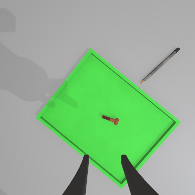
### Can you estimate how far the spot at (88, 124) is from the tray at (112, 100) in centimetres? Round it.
Roughly 8 centimetres.

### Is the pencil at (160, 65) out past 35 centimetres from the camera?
No.

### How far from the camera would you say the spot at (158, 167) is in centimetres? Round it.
Its depth is about 26 centimetres.

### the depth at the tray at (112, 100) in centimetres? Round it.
The tray at (112, 100) sits about 26 centimetres away.

